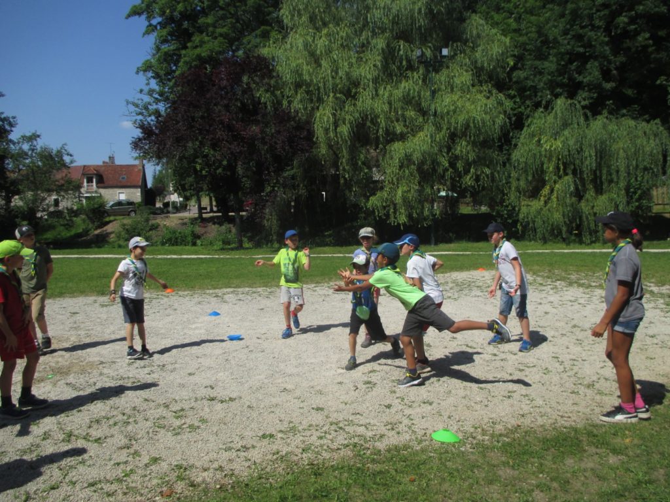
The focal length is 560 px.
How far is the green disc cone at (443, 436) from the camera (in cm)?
542.6
